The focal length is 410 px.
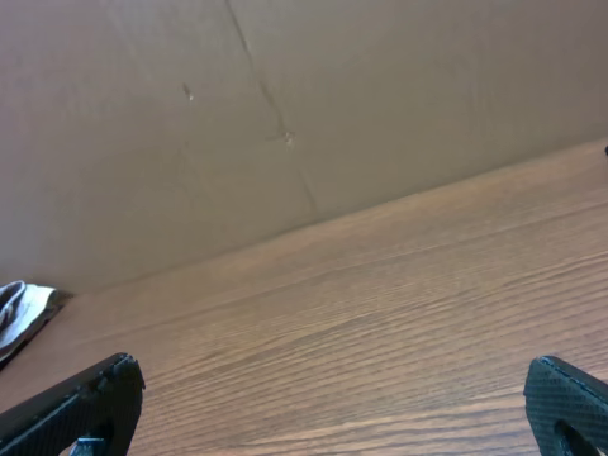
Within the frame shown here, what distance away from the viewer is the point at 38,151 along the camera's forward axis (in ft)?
2.10

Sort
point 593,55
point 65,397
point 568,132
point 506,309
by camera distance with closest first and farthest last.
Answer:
point 65,397 < point 506,309 < point 593,55 < point 568,132

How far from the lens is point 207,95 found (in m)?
0.58

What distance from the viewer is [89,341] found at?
60.0 cm

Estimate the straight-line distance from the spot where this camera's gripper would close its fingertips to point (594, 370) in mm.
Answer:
259

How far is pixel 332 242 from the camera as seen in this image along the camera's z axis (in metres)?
0.58

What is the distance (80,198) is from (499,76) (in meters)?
0.65

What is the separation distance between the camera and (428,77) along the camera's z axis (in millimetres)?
544

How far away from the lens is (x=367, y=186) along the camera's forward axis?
0.63 meters

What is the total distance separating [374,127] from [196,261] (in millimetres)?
366

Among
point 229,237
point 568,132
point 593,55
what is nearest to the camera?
point 593,55

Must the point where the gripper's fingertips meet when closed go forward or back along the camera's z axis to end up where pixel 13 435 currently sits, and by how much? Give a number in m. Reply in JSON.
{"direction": "back", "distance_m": 0.032}

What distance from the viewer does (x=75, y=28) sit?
554 mm

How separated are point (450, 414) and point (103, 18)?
0.60 m

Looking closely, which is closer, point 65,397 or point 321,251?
point 65,397

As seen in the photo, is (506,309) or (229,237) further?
(229,237)

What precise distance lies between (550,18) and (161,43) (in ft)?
1.66

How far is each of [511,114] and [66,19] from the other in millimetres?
608

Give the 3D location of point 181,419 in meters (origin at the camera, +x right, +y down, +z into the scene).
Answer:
(-0.110, 0.175, 0.382)

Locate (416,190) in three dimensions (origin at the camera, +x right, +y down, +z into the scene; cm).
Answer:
(17.3, -5.7, 62.1)

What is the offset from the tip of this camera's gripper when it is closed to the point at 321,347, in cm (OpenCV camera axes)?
(1.0, 8.0, 29.9)

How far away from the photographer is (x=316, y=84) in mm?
562

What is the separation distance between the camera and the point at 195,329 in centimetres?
51.3

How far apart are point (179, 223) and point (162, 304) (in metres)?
0.14

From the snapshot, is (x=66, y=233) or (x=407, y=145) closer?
(x=407, y=145)

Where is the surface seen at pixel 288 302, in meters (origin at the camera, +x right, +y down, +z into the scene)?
(-0.017, 0.087, 0.487)

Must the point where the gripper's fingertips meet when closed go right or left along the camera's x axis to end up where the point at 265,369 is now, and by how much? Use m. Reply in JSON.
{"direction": "left", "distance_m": 0.043}
